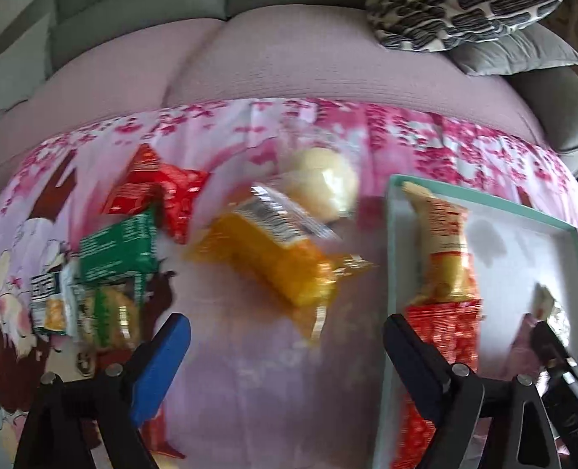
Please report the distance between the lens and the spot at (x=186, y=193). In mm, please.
Around 196mm
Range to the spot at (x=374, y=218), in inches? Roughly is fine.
Around 8in
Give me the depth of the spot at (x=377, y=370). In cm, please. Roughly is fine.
Around 15cm
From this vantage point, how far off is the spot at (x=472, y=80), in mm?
Around 320mm
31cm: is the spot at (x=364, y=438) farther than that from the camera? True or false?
False
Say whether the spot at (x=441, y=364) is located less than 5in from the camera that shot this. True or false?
True
